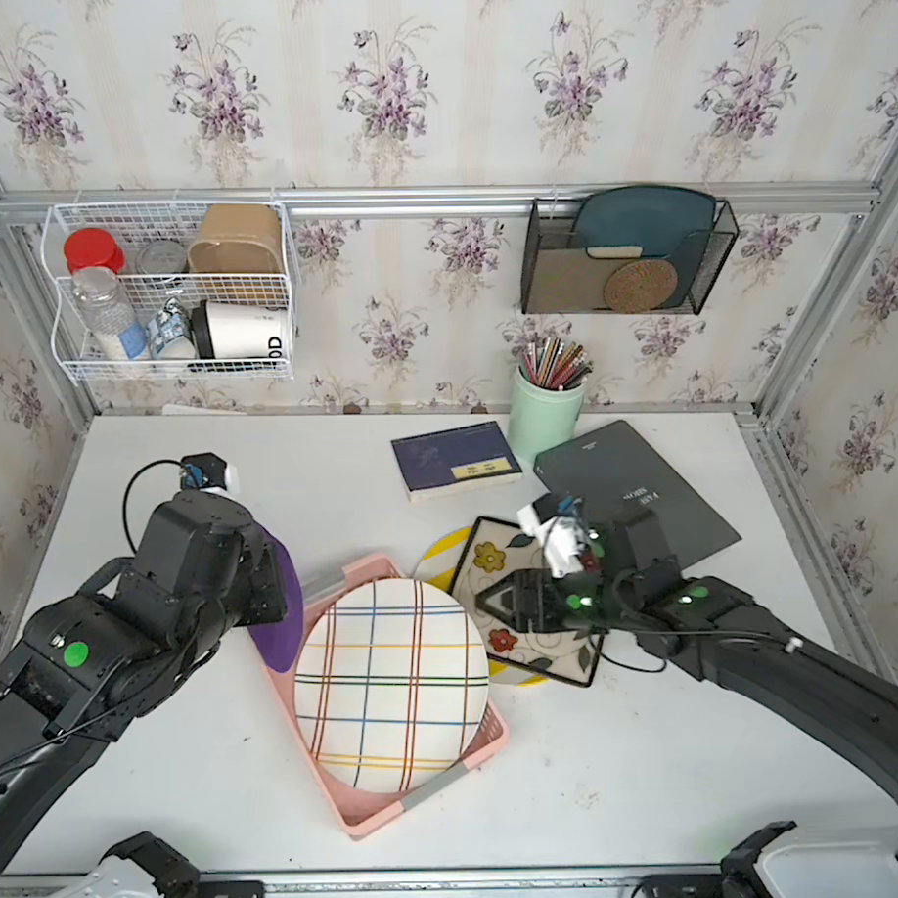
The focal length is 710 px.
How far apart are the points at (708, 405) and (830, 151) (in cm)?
45.3
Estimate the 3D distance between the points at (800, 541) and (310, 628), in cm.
74.6
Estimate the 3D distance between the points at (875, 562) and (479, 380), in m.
0.650
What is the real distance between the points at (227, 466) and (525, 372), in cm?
59.9
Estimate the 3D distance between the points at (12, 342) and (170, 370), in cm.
27.0
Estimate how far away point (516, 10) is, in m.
0.824
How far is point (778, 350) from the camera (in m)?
1.191
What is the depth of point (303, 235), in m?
1.039
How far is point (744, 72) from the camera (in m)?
0.874
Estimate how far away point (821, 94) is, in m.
0.887
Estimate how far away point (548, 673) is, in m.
0.901
